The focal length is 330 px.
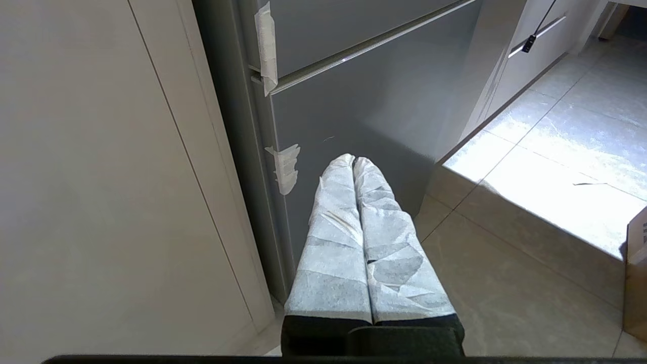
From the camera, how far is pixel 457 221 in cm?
123.2

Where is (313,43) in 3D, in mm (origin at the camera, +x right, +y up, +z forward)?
(-10, 180, 417)

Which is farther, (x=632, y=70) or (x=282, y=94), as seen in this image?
(x=632, y=70)

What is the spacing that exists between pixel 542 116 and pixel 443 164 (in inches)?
27.90

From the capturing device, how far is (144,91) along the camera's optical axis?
1.189 ft

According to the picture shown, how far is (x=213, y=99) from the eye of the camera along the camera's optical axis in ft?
1.432

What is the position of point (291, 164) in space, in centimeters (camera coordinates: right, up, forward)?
(-4.5, 3.2, 50.9)

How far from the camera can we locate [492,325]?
0.965 meters

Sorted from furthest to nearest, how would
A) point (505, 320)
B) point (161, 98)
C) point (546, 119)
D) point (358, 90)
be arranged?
point (546, 119)
point (505, 320)
point (358, 90)
point (161, 98)

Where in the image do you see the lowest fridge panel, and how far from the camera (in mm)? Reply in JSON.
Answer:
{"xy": [354, 101], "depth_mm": 540}

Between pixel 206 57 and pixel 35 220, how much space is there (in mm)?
271

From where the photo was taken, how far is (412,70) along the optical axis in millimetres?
625

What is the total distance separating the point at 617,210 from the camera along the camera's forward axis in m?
1.259

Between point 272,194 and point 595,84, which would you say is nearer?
point 272,194

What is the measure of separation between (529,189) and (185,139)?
138.3 cm

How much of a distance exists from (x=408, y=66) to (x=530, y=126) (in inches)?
53.33

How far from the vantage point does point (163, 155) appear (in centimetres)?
42.0

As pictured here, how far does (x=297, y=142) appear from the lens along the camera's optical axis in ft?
1.613
